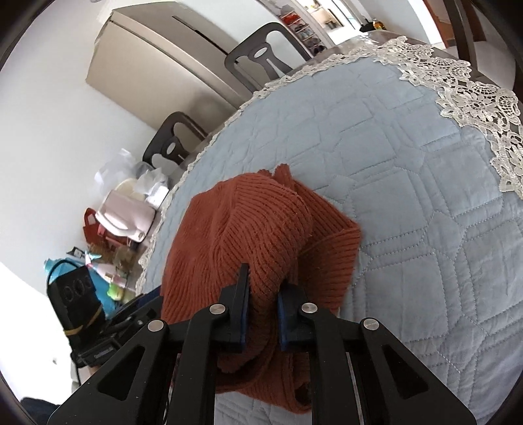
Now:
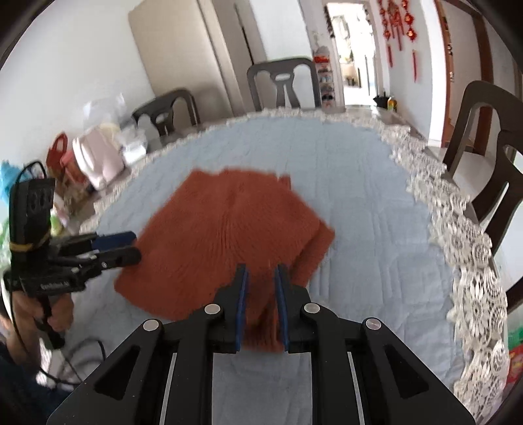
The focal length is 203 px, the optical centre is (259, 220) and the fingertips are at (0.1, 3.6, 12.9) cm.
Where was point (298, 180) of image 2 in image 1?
[303, 163]
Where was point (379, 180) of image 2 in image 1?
[402, 117]
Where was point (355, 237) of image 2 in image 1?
[395, 226]
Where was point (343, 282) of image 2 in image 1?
[385, 305]
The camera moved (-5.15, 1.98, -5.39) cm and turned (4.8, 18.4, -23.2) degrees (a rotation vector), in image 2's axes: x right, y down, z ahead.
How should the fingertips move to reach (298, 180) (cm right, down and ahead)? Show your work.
Same point in image 1: (303, 163)
Lens distortion: small
Corrected for the turn = (303, 163) rotated by (-4.8, -18.4, 23.2) degrees = (253, 190)
Disparity in x = 253 − 298 = -45 px
Pixels from centre = 253 − 259 = -6 px
Depth = (focal length × move right − pixels from centre × move ahead) ÷ disparity = (203 × (-5.15) − (-6) × (-5.39)) ÷ (-45) = (-1045.45 − 32.34) ÷ (-45) = -1077.79 ÷ (-45) = 24.0 cm
Right of the camera ≈ 4.8 cm
Down from the camera ≈ -4.9 cm
Offset = (right, down, depth) − fingertips = (4.8, -4.9, 24.0) − (0.1, 3.6, 12.9) = (4.7, -8.5, 11.1) cm
Between the fingers? no
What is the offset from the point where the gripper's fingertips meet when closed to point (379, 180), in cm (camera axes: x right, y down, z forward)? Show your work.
Same point in image 1: (402, 117)
Lens distortion: too large to triangulate
Estimated depth ≈ 21.2 cm
Right of the camera ≈ 14.6 cm
Down from the camera ≈ -4.8 cm
Offset = (right, down, depth) − fingertips = (14.6, -4.8, 21.2) − (0.1, 3.6, 12.9) = (14.5, -8.4, 8.3) cm
Between the fingers? no
